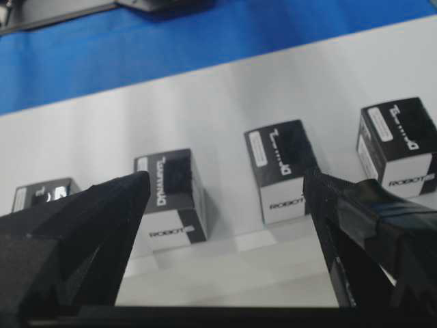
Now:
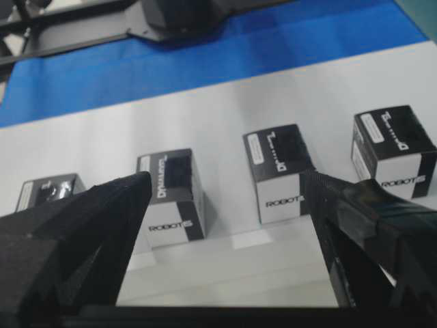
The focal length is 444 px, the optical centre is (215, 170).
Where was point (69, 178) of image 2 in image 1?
[64, 183]
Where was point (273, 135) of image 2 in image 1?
[276, 133]
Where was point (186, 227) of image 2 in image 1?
[187, 232]
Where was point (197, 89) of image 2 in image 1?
[193, 73]
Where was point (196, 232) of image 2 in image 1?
[198, 236]
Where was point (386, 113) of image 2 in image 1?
[395, 106]
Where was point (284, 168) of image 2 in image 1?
[288, 171]
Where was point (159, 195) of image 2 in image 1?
[159, 203]
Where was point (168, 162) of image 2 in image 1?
[166, 165]
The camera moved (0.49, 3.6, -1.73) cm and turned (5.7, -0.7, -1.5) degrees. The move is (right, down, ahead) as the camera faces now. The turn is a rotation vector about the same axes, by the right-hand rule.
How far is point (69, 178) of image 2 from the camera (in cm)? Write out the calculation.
In image 1: (64, 183)
Lens distortion: small
With the camera's turn undone = (64, 183) rotated by (-5.7, 0.7, 1.5) degrees = (68, 223)
Disparity in y = 223 - 178 = 45 px
Pixels from centre = 223 - 170 = 53 px
Depth = (focal length · move down - pixels from centre · move ahead) / disparity = (444 · 3.6 - 53 · (-1.73)) / 45 = (1598.4 - (-91.69)) / 45 = 1690.09 / 45 = 37.6 cm
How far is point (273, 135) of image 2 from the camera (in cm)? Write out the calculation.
In image 1: (276, 133)
Lens distortion: small
With the camera's turn undone = (276, 133) rotated by (-5.7, 0.7, 1.5) degrees = (282, 179)
Disparity in y = 179 - 135 = 44 px
Pixels from centre = 179 - 170 = 9 px
Depth = (focal length · move down - pixels from centre · move ahead) / disparity = (444 · 3.6 - 9 · (-1.73)) / 44 = (1598.4 - (-15.57)) / 44 = 1613.97 / 44 = 36.7 cm
